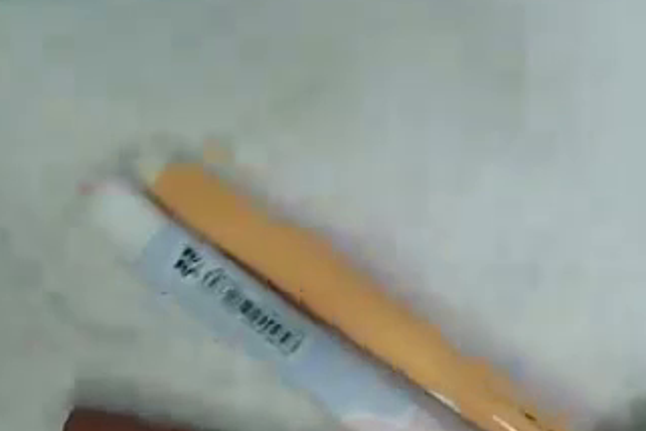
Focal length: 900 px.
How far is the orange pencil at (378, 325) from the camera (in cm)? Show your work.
Actual size ≈ 1.2 cm
Endpoints: (363, 348), (396, 300)
Size in pixels = √((396 - 363)² + (348 - 300)²) = 58 px
Depth = focal length × actual size / size in pixels = 900 × 1.2 / 58 = 18.6 cm
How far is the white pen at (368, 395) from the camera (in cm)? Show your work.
Actual size ≈ 1.4 cm
Endpoints: (347, 423), (388, 370)
Size in pixels = √((388 - 347)² + (423 - 370)²) = 67 px
Depth = focal length × actual size / size in pixels = 900 × 1.4 / 67 = 18.8 cm
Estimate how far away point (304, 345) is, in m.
0.18
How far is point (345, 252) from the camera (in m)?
0.19
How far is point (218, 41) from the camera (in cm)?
17.8
